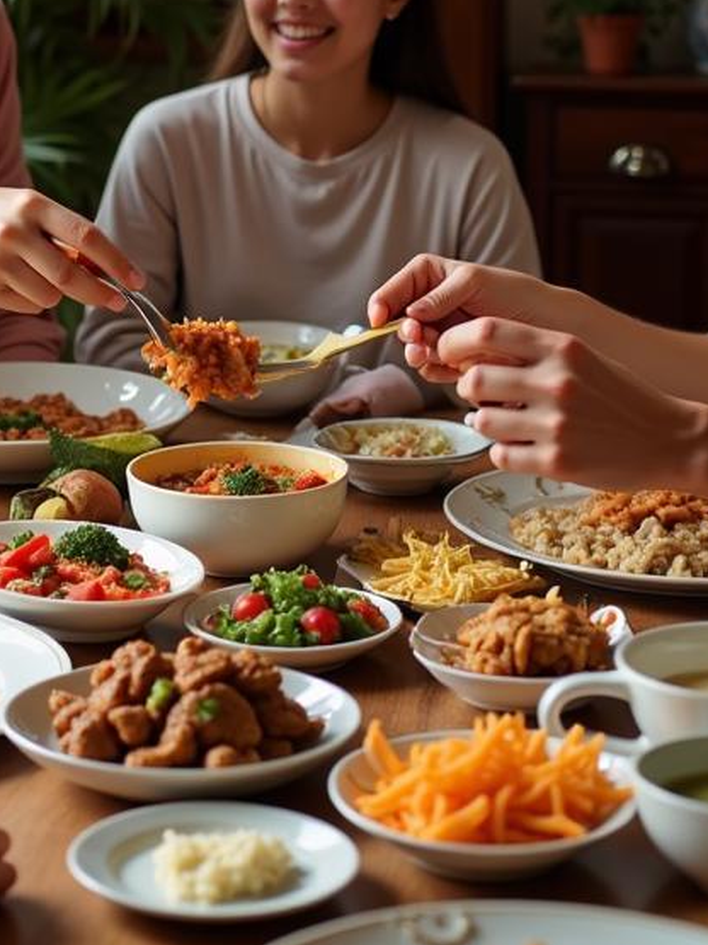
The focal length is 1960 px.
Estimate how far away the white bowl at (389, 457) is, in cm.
209.2
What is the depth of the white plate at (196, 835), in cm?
124.5
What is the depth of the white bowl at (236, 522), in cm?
181.2
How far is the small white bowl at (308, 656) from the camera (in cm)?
158.6
